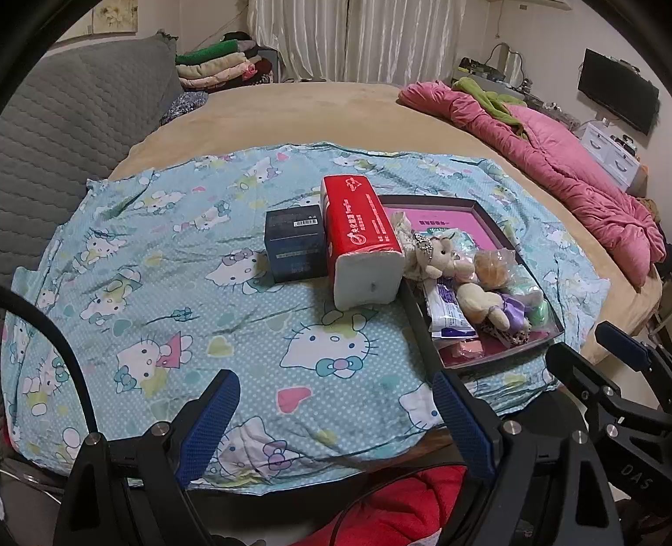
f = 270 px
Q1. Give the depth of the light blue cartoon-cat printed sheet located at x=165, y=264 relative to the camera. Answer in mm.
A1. Somewhere near 357 mm.

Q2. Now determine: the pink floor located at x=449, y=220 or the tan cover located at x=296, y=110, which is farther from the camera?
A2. That's the tan cover.

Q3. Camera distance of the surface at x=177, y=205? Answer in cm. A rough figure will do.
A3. 47 cm or so.

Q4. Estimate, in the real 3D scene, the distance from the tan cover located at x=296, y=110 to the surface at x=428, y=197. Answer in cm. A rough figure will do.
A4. They're about 74 cm apart.

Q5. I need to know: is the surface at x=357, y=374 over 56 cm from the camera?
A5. Nope

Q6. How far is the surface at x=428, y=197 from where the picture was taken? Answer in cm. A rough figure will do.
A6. Estimated at 45 cm.

